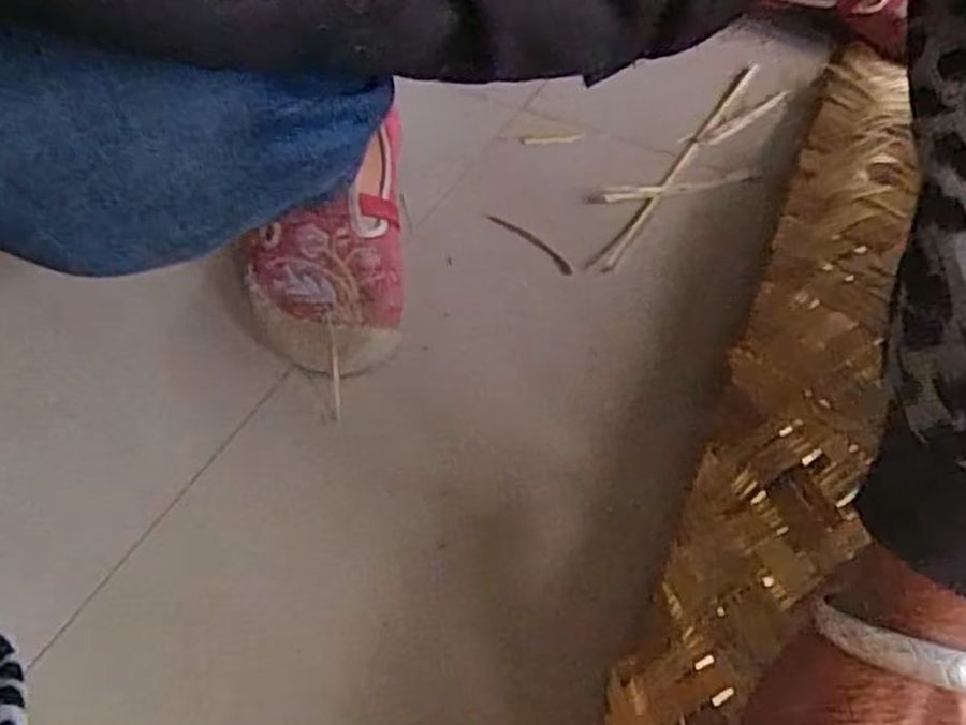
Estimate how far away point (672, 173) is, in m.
0.615
